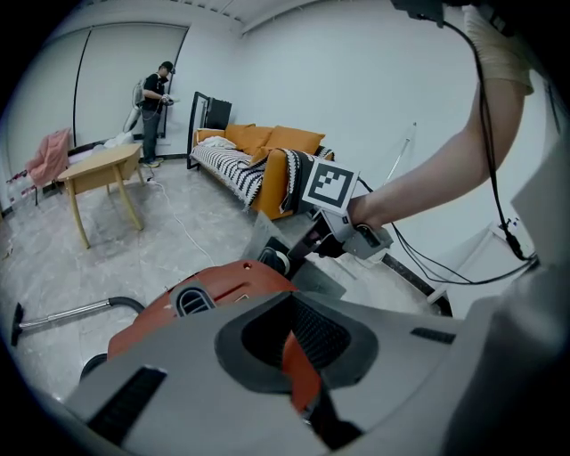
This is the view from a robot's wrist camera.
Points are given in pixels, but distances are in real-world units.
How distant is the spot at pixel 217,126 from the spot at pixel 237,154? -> 121 centimeters
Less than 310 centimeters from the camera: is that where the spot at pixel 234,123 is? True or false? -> true
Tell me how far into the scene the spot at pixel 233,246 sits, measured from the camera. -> 76 centimeters
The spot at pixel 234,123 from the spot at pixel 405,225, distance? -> 271 centimeters
